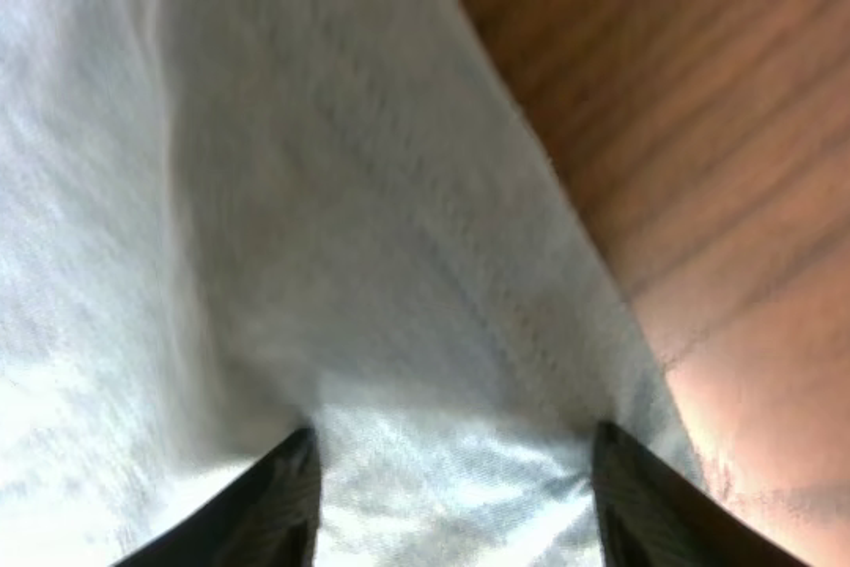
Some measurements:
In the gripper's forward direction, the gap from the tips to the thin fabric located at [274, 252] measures 0.9 centimetres.
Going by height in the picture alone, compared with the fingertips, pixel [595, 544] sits lower.
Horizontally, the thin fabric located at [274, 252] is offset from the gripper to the left.
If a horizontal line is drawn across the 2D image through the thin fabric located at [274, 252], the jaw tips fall below it.
